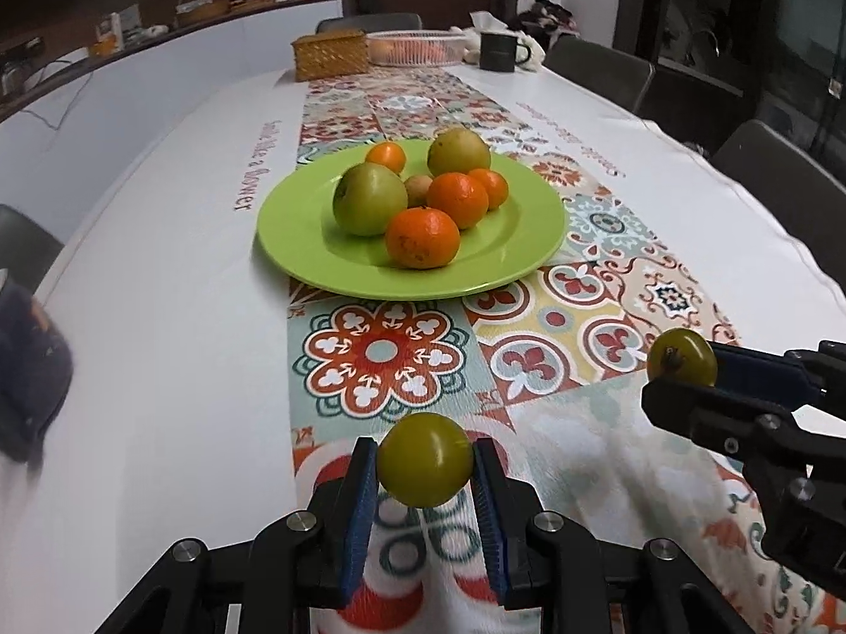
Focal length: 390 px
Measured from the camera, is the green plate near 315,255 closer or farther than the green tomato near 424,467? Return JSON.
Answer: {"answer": "farther"}
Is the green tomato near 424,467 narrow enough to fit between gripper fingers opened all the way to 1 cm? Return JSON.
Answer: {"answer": false}
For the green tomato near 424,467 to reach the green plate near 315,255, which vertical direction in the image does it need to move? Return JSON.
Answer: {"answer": "up"}
